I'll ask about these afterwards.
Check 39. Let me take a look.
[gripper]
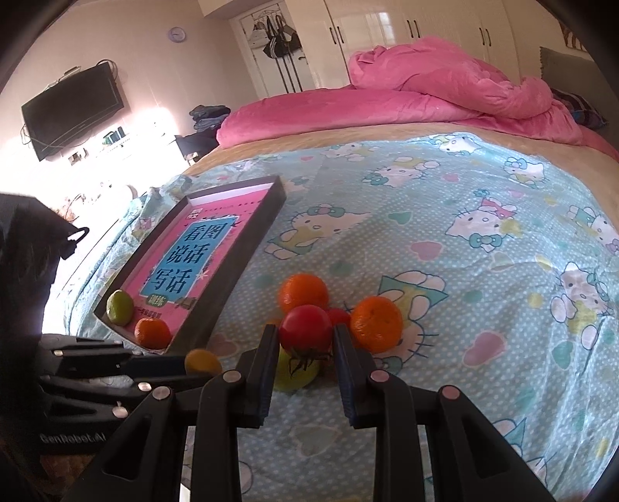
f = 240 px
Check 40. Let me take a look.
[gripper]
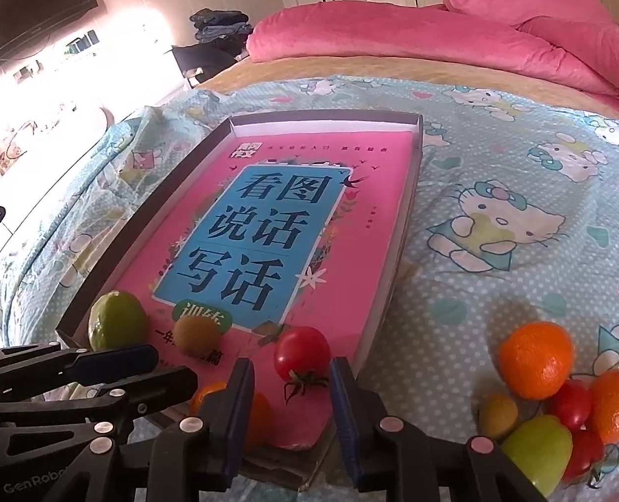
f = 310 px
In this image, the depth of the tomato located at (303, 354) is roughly 136 millimetres.
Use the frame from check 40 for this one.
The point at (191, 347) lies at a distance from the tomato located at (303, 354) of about 70 millimetres.
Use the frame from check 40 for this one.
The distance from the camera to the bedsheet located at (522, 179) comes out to 229 millimetres.
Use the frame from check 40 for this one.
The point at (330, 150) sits 287 millimetres from the camera.
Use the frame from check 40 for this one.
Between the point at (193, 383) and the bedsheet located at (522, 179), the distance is 305 millimetres.
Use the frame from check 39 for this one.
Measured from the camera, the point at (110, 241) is 500 millimetres away.
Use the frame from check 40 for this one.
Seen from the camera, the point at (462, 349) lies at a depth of 147 millimetres.
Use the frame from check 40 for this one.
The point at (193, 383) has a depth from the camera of 136 millimetres.
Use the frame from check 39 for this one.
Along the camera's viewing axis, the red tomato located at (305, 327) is 113 millimetres out.
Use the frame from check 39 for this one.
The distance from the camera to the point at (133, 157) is 1053 millimetres.
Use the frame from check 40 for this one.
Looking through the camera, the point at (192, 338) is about 161 millimetres away.
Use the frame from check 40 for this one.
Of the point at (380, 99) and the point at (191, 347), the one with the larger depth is the point at (380, 99).
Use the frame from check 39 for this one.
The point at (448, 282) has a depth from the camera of 186 millimetres.
